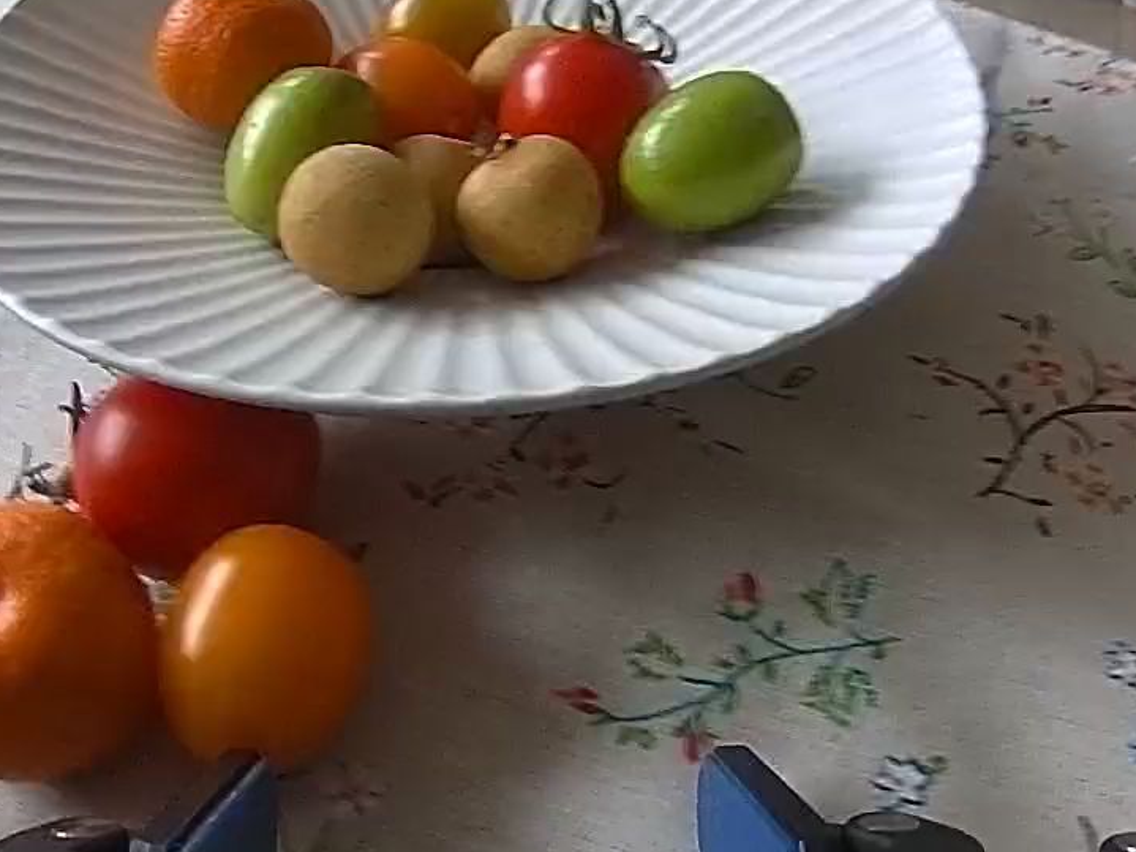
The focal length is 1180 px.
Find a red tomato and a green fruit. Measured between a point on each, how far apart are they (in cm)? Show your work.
Red tomato: at (176, 470), depth ≈ 16.9 cm
Green fruit: at (711, 155), depth ≈ 18.9 cm
Gap in the image plane ≈ 9.9 cm
Depth gap = 18.9 − 16.9 = 2.0 cm
Distance = √(gap in the image plane² + depth gap²) = √(9.9² + 2.0²) = 10.1 cm
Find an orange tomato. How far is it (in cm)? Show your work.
Location: (272, 612)
Edge pixels: (163, 633), (369, 657)
Span in pixels = √((369 − 163)² + (657 − 633)²) = 207 px
Physical span ≈ 2.9 cm
Depth = focal length × physical span ÷ span in pixels = 1180 × 2.9 ÷ 207 = 16.5 cm
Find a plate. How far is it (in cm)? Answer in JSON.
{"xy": [79, 192], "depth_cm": 20.8}
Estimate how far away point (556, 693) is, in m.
0.174
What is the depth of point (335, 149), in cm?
19.2
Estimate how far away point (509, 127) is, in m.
0.213
